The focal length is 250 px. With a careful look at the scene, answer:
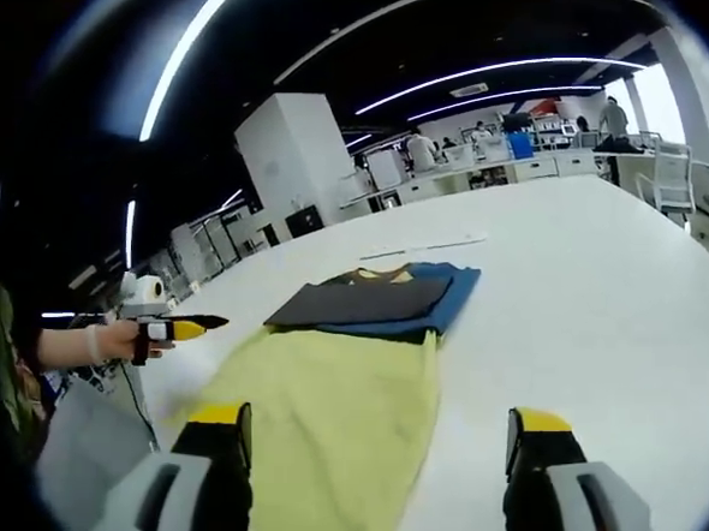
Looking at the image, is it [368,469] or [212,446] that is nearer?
[212,446]

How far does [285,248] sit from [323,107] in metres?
2.739

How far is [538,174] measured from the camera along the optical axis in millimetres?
1614

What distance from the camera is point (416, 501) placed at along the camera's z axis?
3.91 inches

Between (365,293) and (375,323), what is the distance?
0.306ft

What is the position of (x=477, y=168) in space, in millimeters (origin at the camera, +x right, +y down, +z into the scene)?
(1051, -874, 1920)

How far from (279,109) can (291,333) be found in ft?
9.992

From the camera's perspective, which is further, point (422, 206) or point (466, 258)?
point (422, 206)

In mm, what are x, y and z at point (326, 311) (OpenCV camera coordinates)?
(-44, 71, 387)

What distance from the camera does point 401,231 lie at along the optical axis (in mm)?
707

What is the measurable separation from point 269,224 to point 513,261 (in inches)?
137.07

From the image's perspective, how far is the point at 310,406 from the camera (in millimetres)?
215

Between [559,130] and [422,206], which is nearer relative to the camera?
[422,206]

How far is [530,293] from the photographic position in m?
0.237

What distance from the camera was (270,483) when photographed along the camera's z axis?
5.55 inches

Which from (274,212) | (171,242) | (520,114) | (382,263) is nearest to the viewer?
(382,263)

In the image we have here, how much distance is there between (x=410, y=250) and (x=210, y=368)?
0.462m

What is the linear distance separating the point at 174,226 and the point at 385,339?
637.5 cm

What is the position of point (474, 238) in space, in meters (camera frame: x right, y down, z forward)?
(0.232, -0.057, 0.455)

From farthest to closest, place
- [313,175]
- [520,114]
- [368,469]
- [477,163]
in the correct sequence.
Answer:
[520,114] → [313,175] → [477,163] → [368,469]

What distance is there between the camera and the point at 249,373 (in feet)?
1.036

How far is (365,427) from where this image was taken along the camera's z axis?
171 millimetres

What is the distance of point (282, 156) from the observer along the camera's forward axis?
280.9cm
